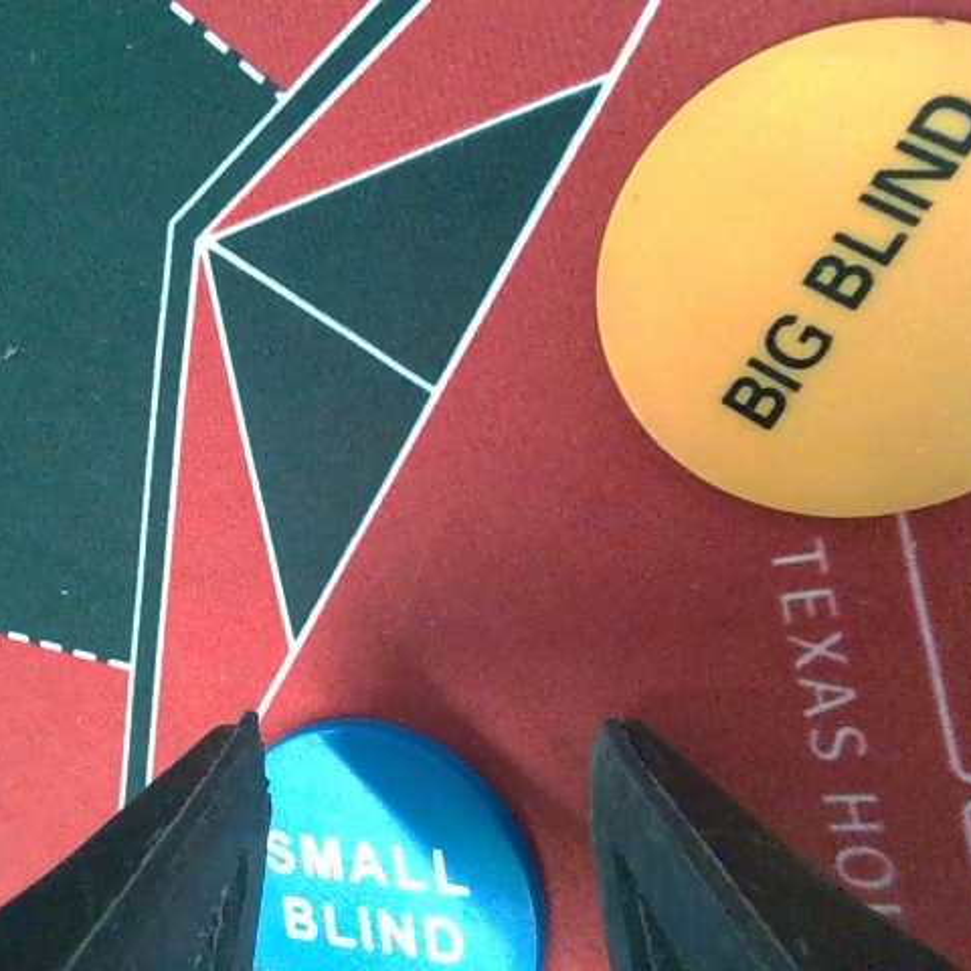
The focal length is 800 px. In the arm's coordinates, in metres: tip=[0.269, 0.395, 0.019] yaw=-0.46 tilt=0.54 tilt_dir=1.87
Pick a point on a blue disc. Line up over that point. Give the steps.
Blue disc: pixel (399, 860)
Going straight down, the gripper lands at: (452, 739)
Offset right in the picture ≈ -0.006 m
Offset up in the picture ≈ -0.017 m
Picture right, in the arm's axes = (cos(yaw), sin(yaw)) = (cos(-0.46), sin(-0.46)) = (0.896, -0.444)
Picture up, in the arm's axes = (-sin(yaw), cos(yaw)) = (0.444, 0.896)
Move = offset right × picture right + offset up × picture up = -0.006 × (0.896, -0.444) + (-0.017) × (0.444, 0.896) = (-0.013, -0.013) m
Goal = tip + move = (0.269, 0.395) + (-0.013, -0.013) = (0.256, 0.382) m
Length of the move = √((-0.013)² + (-0.013)²) = 0.018 m
Lined up before the move (within 0.02 m)? 0.018 < 0.02, so yes
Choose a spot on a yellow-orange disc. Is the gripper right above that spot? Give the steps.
Yellow-orange disc: pixel (830, 261)
Going straight down, the gripper lands at: (452, 739)
Offset right in the picture ≈ 0.042 m
Offset up in the picture ≈ 0.057 m
Picture right, in the arm's axes = (cos(yaw), sin(yaw)) = (cos(-0.46), sin(-0.46)) = (0.896, -0.444)
Picture up, in the arm's axes = (-sin(yaw), cos(yaw)) = (0.444, 0.896)
Move = offset right × picture right + offset up × picture up = 0.042 × (0.896, -0.444) + 0.057 × (0.444, 0.896) = (0.063, 0.032) m
Goal = tip + move = (0.269, 0.395) + (0.063, 0.032) = (0.332, 0.427) m
Length of the move = √(0.063² + 0.032²) = 0.071 m
Lined up (within 0.02 m)? 0.071 ≥ 0.02, so no
